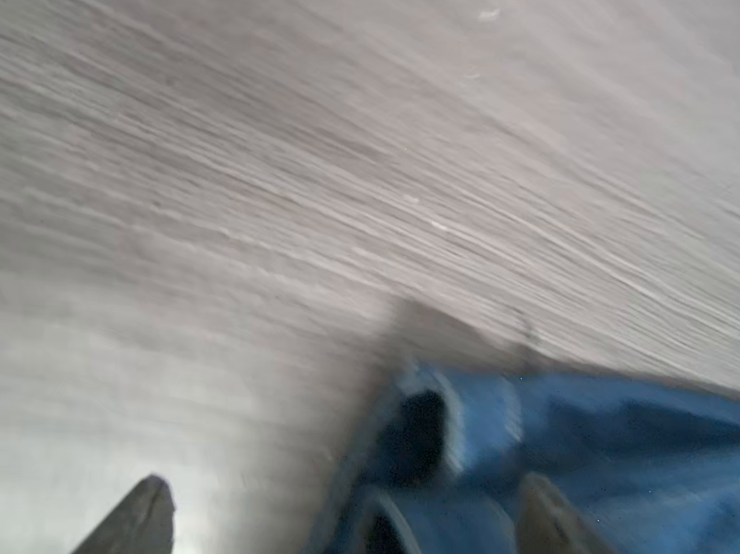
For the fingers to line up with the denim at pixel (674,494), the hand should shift 14.9 cm to the right.
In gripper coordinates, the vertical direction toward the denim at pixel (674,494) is down.
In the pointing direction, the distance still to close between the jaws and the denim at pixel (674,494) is 7.6 cm.
